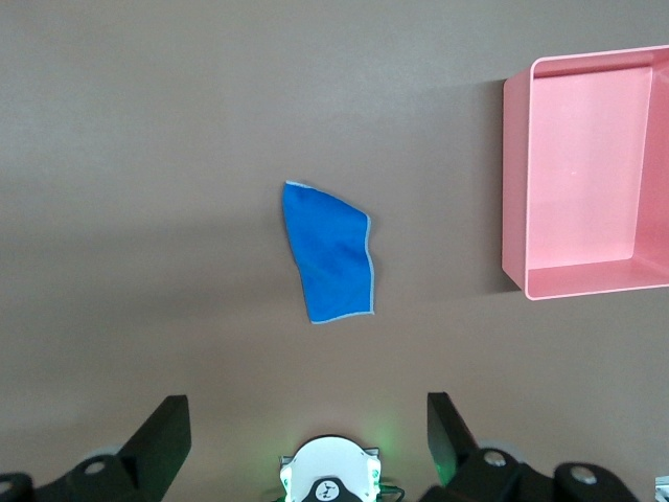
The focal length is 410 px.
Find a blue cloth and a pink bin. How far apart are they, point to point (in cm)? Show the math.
Blue cloth: pixel (328, 230), depth ≈ 62.4 cm
Pink bin: pixel (586, 115), depth ≈ 60.1 cm
Offset across the image ≈ 42.4 cm
Depth offset = 62.4 - 60.1 = 2.3 cm
Straight-line distance = √(offset across the image² + depth offset²) = √(42.4² + 2.3²) = 42.5 cm
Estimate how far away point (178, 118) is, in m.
0.594
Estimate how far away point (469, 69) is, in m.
0.583
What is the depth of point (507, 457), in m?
0.103
